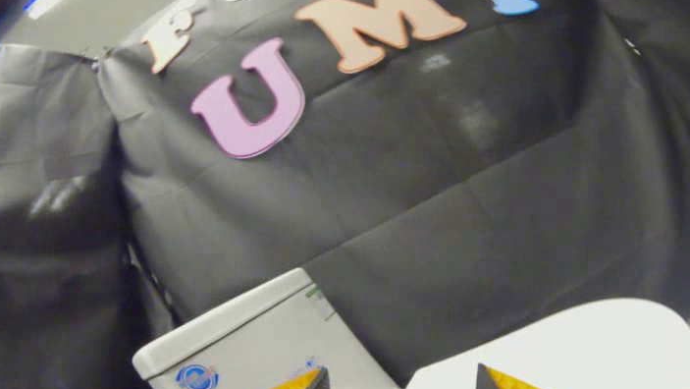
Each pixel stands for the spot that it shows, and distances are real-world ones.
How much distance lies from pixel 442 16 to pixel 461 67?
170 millimetres

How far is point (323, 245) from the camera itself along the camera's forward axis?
2.261 ft

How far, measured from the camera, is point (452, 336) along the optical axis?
0.59m

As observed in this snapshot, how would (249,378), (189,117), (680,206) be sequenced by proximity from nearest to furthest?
(249,378)
(680,206)
(189,117)

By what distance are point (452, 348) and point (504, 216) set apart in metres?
0.35

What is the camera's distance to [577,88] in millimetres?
565

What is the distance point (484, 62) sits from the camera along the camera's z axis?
2.011ft

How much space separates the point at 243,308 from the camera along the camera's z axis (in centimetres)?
35.3

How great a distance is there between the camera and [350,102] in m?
0.68

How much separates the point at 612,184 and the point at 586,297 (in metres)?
0.30

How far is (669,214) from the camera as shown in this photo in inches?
18.33

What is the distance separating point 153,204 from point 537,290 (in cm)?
99.5

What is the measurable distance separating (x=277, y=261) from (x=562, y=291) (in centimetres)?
64.4

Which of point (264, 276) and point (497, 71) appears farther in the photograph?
point (264, 276)

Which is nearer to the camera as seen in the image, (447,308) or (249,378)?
(249,378)

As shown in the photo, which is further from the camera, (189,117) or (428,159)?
(189,117)

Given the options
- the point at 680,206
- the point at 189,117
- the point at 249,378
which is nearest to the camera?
the point at 249,378

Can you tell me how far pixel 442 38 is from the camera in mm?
631

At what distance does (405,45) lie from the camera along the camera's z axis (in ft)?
2.11

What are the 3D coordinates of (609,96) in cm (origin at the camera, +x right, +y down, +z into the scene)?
(59.1, -31.1, 54.2)

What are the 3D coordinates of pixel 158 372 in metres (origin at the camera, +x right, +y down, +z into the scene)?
(-0.201, 0.184, 0.235)

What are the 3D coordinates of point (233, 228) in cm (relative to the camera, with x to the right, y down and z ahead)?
(-27.3, 8.3, 74.5)

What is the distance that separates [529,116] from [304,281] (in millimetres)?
582
